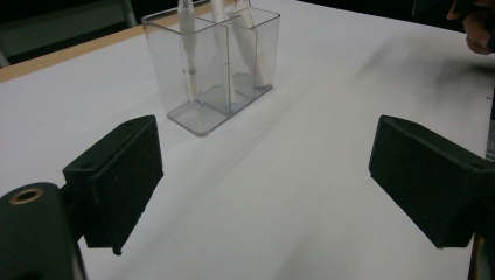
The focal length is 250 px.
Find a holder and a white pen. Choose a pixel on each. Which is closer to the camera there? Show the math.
Holder: at (214, 56), depth ≈ 21.2 cm
White pen: at (185, 19), depth ≈ 23.5 cm
Depths: 21.2 < 23.5
Closer: holder
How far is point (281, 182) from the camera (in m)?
0.21
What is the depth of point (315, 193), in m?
0.20
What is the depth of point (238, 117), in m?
0.28
